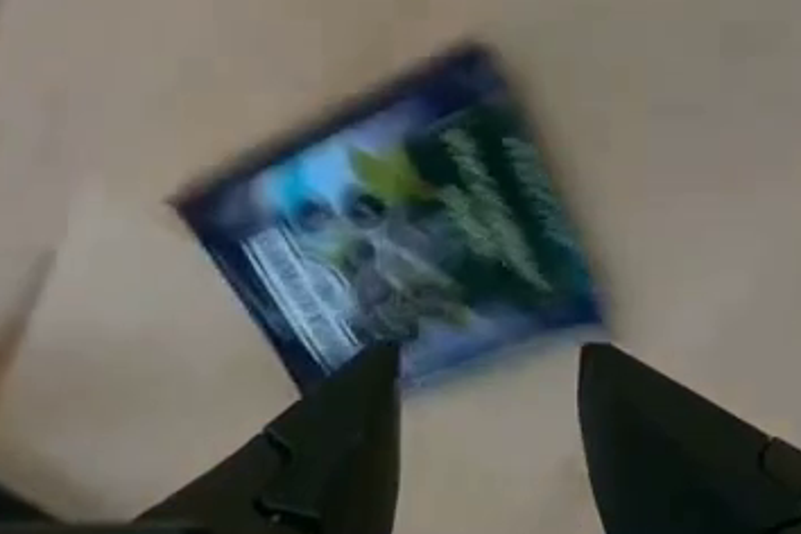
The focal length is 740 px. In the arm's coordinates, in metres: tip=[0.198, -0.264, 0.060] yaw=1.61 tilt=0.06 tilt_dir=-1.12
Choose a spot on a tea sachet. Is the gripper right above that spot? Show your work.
Tea sachet: at (392, 256)
Spot straight below the gripper: (498, 258)
Offset right in the picture: about -0.023 m
Offset up in the picture: about -0.001 m
Picture right, in the arm's axes = (cos(yaw), sin(yaw)) = (cos(1.61), sin(1.61)) = (-0.039, 0.999)
Picture up, in the arm's axes = (-sin(yaw), cos(yaw)) = (-0.999, -0.039)
Move = offset right * picture right + offset up * picture up = -0.023 * (-0.039, 0.999) + (-0.001) * (-0.999, -0.039) = (0.002, -0.023) m
Goal = tip + move = (0.198, -0.264) + (0.002, -0.023) = (0.200, -0.287) m
Length of the move = sqrt(0.002^2 + (-0.023)^2) = 0.023 m
Lined up (within 0.02 m)? 0.023 >= 0.02, so no
